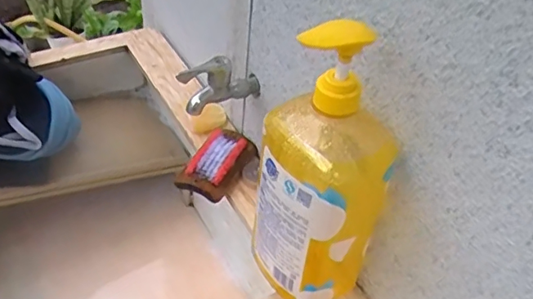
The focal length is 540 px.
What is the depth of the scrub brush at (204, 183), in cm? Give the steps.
Opposite edges: (238, 132), (191, 192)
Real size across the line of sight ≈ 9.7 cm
Size in pixels = √((238 − 191)² + (192 − 132)²) = 76 px
Depth = focal length × real size / size in pixels = 540 × 9.7 / 76 = 68.9 cm
